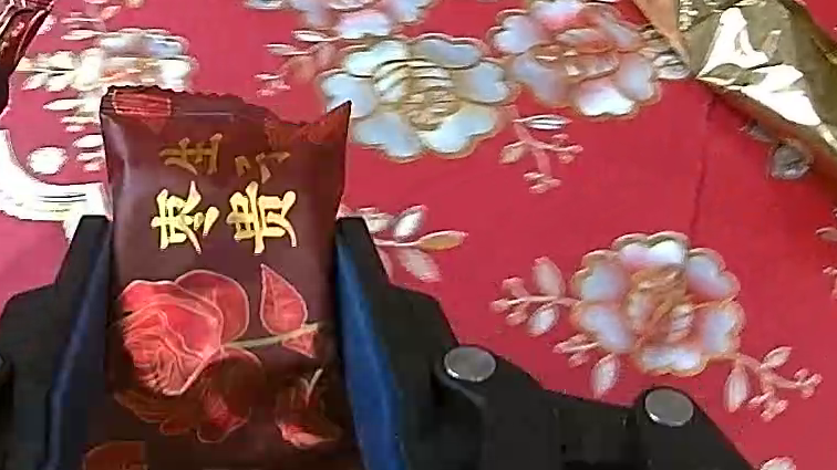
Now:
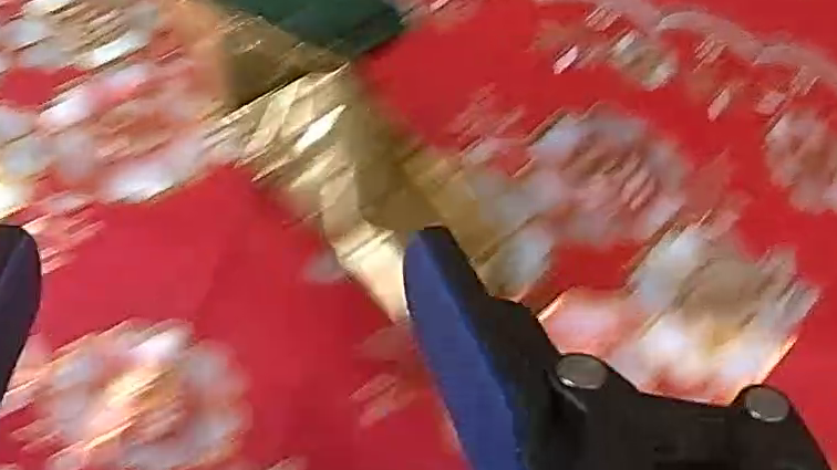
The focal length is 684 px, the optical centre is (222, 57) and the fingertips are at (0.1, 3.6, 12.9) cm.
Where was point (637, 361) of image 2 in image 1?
out of view
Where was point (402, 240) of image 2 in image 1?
out of view
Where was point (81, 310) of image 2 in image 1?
[585, 225]
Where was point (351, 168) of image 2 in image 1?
[806, 74]
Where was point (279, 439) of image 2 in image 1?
[771, 330]
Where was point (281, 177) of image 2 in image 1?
[738, 90]
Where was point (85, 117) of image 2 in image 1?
[535, 43]
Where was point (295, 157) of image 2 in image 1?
[752, 69]
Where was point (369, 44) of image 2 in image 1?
out of view
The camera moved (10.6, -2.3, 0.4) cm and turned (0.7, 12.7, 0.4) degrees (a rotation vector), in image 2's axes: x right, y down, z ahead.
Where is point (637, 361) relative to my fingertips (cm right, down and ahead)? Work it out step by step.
Match in image 1: out of view, so can't triangulate
Depth ≈ 15.6 cm
Right of the camera ≈ 12.0 cm
Down from the camera ≈ 8.7 cm
Offset = (right, down, depth) - fingertips = (12.0, 8.7, 15.6) - (0.1, 3.6, 12.9) = (11.9, 5.1, 2.7) cm
Would the fingertips close on that exact spot? no
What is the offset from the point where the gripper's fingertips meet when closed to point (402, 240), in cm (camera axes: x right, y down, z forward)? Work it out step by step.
Match in image 1: out of view, so can't triangulate
Depth ≈ 16.7 cm
Right of the camera ≈ 4.6 cm
Down from the camera ≈ 4.7 cm
Offset = (right, down, depth) - fingertips = (4.6, 4.7, 16.7) - (0.1, 3.6, 12.9) = (4.5, 1.1, 3.8) cm
Would the fingertips close on that exact spot? no
